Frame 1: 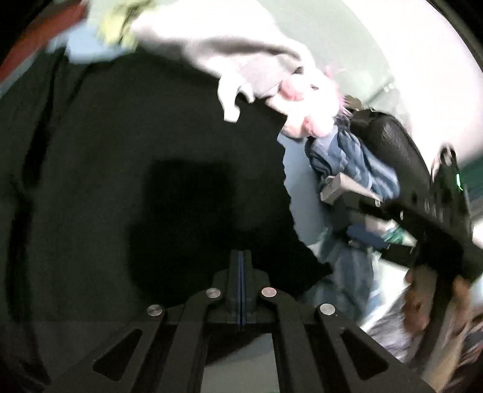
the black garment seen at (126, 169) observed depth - 155 millimeters
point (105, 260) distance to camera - 121 millimeters
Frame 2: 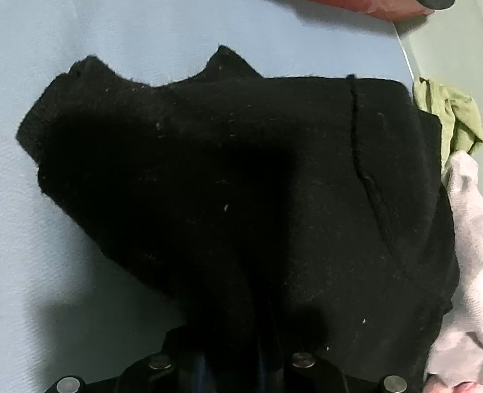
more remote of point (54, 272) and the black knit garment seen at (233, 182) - the black knit garment seen at (233, 182)
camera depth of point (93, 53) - 115 millimeters
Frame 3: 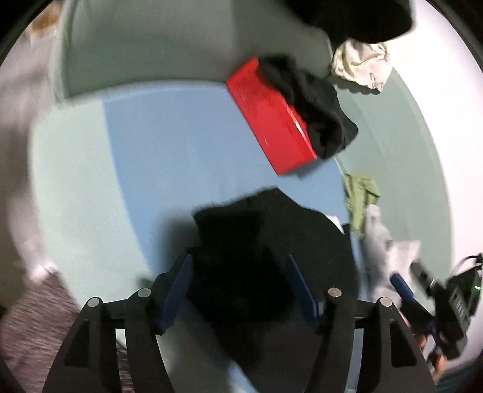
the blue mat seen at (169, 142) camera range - 237 millimeters
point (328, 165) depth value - 555 millimeters
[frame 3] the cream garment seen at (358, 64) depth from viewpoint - 348 millimeters
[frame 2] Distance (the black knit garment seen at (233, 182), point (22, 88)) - 103 millimeters
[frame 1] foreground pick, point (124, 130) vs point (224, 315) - point (224, 315)
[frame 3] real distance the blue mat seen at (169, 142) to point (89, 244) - 170 millimeters
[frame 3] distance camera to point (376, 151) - 494 millimeters
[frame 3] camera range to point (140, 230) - 184 millimeters
